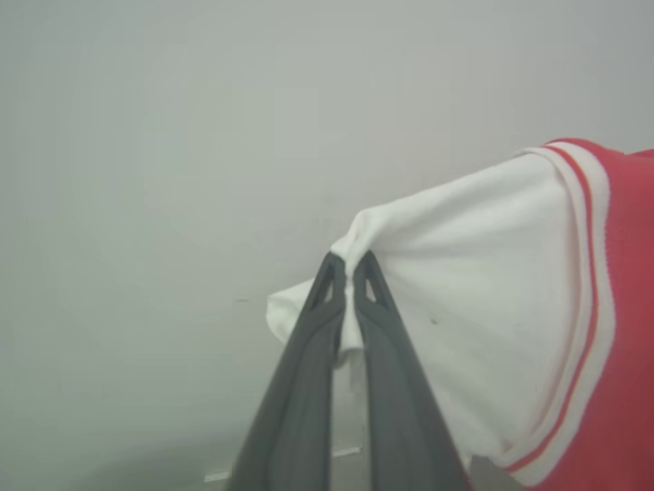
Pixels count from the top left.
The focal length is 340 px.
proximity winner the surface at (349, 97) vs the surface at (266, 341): surface at (349, 97)
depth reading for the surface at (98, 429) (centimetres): 49.0
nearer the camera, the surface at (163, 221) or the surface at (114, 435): surface at (163, 221)
